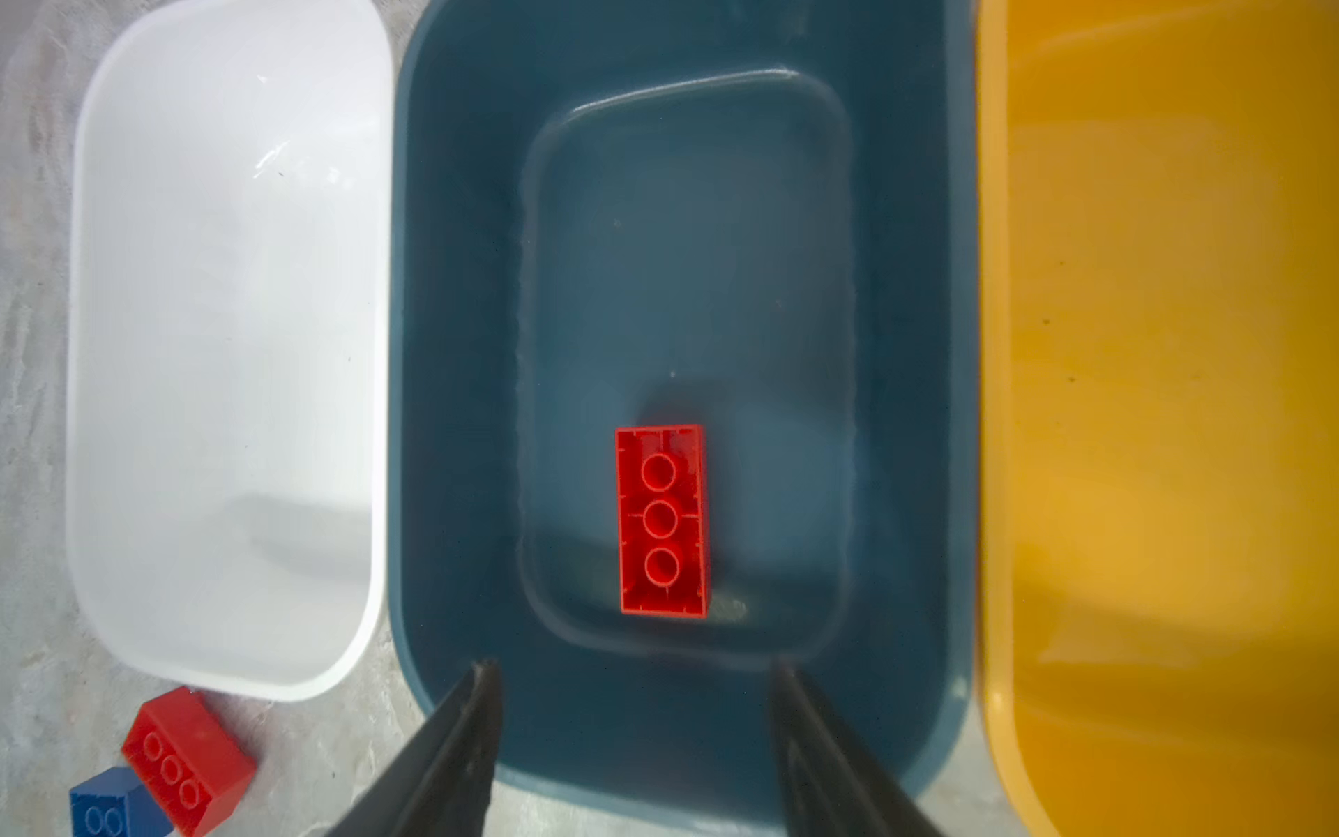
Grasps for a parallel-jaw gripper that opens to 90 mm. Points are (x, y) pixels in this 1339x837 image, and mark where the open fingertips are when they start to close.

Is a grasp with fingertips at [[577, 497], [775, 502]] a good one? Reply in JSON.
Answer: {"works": true}

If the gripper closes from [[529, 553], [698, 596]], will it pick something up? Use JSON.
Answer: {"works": false, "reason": "finger_hits_object"}

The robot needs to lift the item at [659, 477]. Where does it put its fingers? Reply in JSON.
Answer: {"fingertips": [[607, 511], [739, 513]]}

